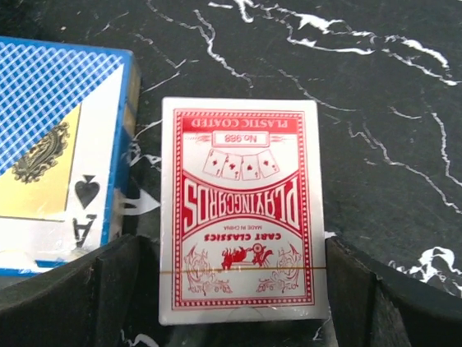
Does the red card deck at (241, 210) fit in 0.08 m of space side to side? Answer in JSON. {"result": true}
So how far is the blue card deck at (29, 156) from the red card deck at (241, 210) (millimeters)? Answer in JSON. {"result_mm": 83}
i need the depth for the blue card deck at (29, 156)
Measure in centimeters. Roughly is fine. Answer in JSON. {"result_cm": 13}
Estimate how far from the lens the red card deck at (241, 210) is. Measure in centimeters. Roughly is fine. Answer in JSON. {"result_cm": 14}
